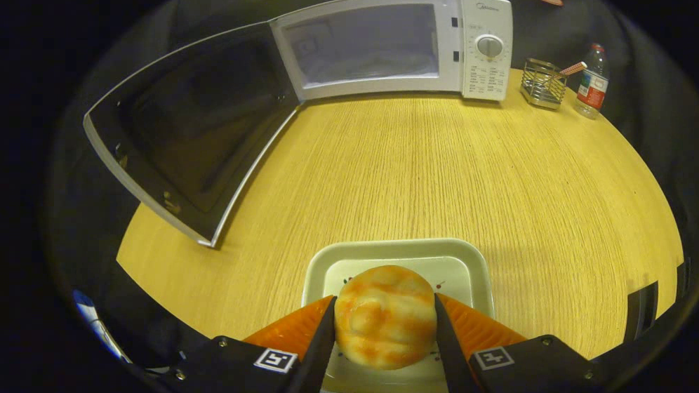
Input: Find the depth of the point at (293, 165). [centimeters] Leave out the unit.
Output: 32.3
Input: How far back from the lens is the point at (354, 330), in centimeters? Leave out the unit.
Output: 10.1
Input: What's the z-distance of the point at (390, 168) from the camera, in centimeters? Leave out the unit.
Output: 26.9
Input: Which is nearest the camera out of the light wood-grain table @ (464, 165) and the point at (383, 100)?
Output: light wood-grain table @ (464, 165)
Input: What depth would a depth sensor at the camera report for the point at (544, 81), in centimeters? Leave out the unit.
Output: 25.5
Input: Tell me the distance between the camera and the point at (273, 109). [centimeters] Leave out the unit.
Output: 34.8
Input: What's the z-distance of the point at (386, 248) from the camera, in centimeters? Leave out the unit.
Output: 18.8
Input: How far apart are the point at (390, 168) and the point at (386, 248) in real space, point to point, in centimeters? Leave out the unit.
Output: 12.2
